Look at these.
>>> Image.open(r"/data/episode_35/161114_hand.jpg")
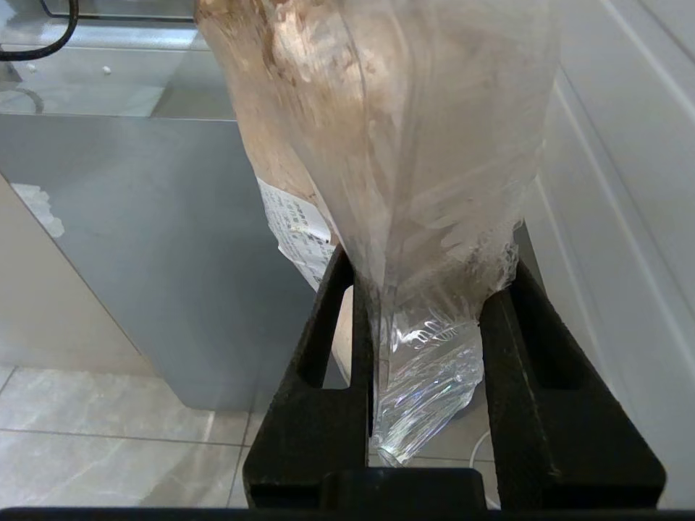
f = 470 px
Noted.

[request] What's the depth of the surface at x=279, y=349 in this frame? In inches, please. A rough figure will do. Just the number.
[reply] 34
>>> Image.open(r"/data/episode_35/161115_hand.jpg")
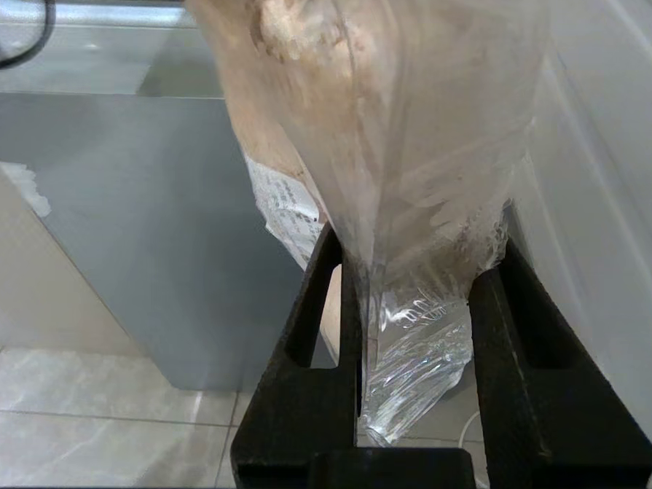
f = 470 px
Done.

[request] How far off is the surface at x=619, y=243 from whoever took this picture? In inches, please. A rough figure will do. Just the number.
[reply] 8
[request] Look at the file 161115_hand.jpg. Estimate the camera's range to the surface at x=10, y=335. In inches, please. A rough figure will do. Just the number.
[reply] 46
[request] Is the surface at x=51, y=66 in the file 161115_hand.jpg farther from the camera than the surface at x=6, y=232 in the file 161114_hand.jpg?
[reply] No.
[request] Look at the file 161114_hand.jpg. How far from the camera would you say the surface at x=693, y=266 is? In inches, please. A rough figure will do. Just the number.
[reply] 7
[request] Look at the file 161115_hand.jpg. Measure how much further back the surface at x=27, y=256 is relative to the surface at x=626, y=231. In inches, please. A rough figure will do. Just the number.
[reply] 28
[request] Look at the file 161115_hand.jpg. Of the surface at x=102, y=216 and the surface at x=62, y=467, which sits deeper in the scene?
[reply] surface at x=62, y=467
